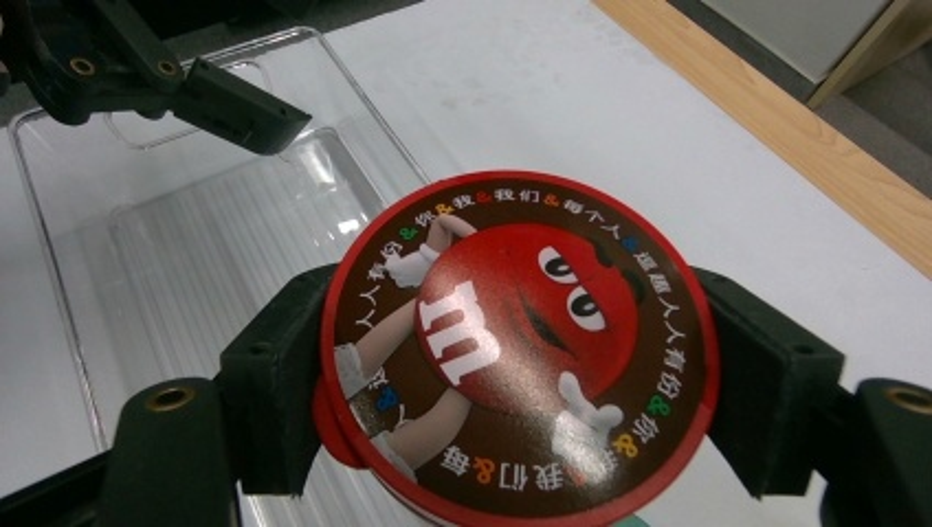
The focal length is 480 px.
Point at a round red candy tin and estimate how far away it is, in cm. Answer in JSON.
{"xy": [519, 352], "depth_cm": 6.5}
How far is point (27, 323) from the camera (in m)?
0.26
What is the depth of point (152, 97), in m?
0.14
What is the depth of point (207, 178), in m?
0.31
